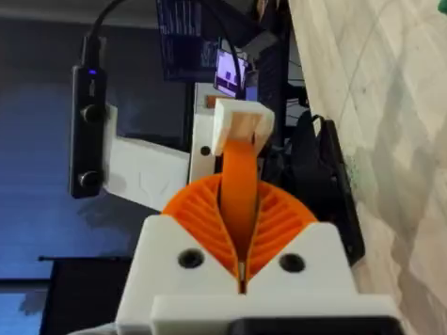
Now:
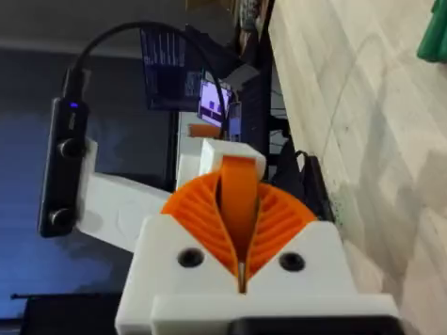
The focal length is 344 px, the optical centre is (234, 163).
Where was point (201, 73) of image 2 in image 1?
[218, 43]
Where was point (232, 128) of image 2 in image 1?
[249, 97]
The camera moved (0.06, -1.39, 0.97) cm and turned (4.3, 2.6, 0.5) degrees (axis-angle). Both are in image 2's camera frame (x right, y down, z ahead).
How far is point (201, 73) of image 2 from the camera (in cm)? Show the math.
In image 1: (218, 43)
Lens distortion: small
Corrected for the turn = (218, 43) rotated by (-4.3, -2.6, -0.5) degrees = (202, 71)
Parallax in y = 71 - 73 = -2 px, too small to triangulate
Depth by eye ≈ 111.0 cm
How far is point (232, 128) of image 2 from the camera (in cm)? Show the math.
In image 1: (249, 97)
Lens distortion: small
Corrected for the turn = (249, 97) rotated by (-4.3, -2.6, -0.5) degrees = (233, 123)
Parallax in y = 123 - 128 = -5 px, too small to triangulate
Depth by eye ≈ 111.3 cm
